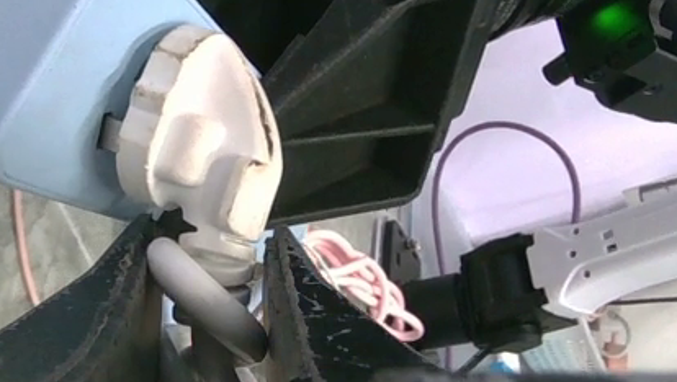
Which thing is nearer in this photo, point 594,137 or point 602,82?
point 602,82

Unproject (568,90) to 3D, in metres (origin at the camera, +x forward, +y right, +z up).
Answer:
(0.830, 0.257, 0.115)

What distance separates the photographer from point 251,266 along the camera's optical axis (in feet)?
0.385

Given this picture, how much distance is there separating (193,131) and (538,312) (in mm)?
513

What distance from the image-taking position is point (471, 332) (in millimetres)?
613

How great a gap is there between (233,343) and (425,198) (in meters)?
0.787

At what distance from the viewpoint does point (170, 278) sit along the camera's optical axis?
0.357 ft

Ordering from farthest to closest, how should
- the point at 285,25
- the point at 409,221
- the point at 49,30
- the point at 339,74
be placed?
the point at 409,221 → the point at 285,25 → the point at 339,74 → the point at 49,30

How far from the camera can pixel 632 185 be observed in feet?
2.987

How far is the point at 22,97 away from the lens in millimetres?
94

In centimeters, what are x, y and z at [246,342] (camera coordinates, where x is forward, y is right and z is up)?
(11.1, -1.5, -2.3)

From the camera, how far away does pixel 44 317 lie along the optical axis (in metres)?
0.088

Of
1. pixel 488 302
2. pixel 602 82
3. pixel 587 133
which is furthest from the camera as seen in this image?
pixel 587 133

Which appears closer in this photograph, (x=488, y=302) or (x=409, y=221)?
(x=488, y=302)

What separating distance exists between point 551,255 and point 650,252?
0.239ft

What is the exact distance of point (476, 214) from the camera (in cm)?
97.2

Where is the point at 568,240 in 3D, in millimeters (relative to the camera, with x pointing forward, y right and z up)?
(578, 177, -38)

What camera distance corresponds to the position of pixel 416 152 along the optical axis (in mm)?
201

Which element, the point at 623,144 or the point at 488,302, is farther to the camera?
the point at 623,144

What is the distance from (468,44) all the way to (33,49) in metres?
0.119

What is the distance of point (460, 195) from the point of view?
965 millimetres

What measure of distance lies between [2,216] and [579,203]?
769 mm

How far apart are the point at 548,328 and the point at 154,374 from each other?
0.529m
